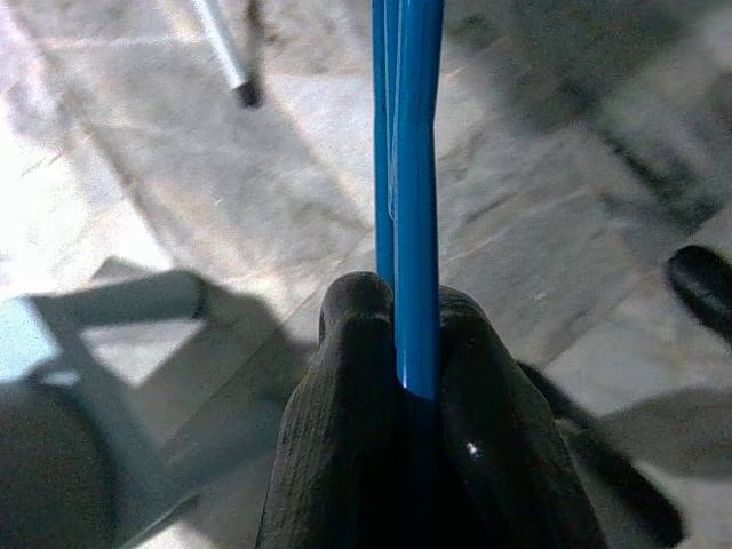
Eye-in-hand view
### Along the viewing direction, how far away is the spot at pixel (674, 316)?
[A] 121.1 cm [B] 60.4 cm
B

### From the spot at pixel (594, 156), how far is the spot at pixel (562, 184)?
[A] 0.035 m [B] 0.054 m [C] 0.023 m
B

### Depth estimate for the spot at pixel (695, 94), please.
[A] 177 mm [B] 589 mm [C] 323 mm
B

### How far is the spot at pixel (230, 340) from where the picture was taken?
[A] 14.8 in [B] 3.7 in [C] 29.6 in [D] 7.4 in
C

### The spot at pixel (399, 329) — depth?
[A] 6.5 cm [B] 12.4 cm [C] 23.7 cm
A

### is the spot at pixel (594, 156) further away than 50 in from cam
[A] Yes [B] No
B

